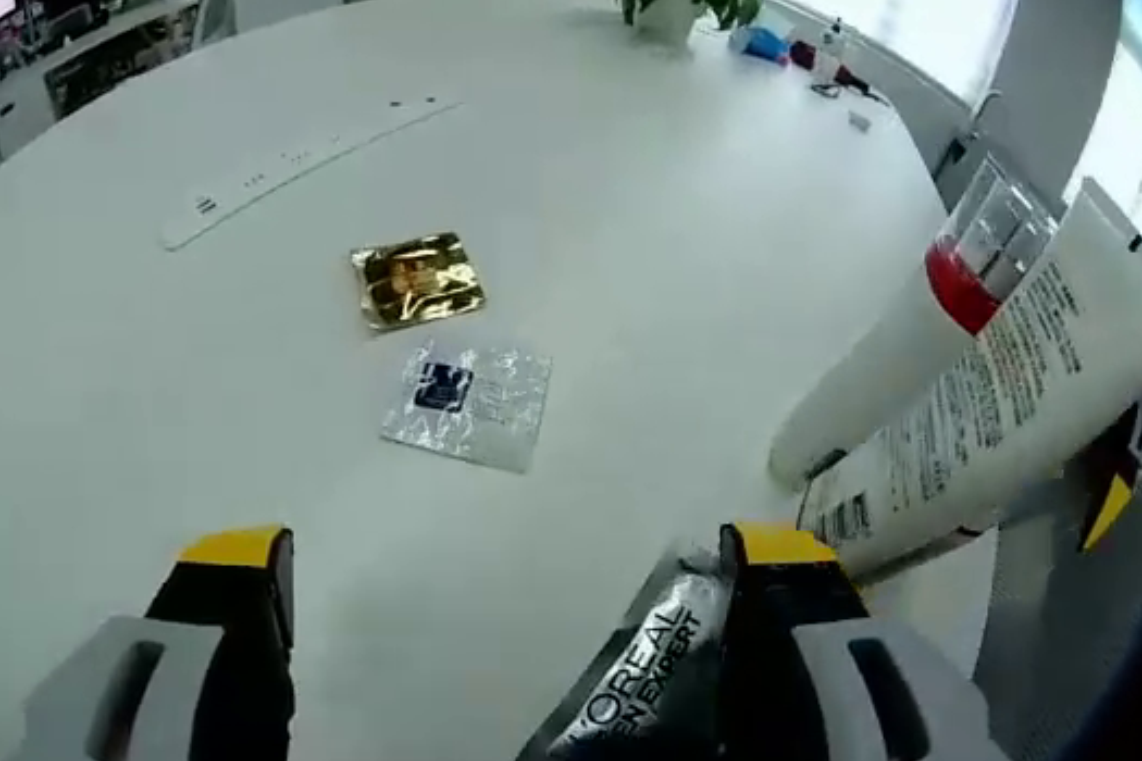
Input: Can you estimate how wide the gold sachet actually is? I need it in metres.
Output: 0.063 m
Input: What's the z-distance of the pump bottle from the camera? I need it in metres.
Output: 0.113 m
Input: the long white strip vs the gold sachet, which is further away
Output: the long white strip
